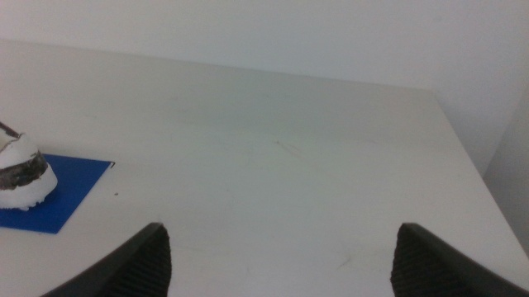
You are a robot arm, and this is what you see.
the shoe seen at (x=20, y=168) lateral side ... left
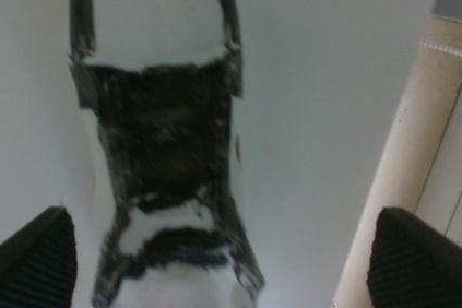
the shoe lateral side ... left
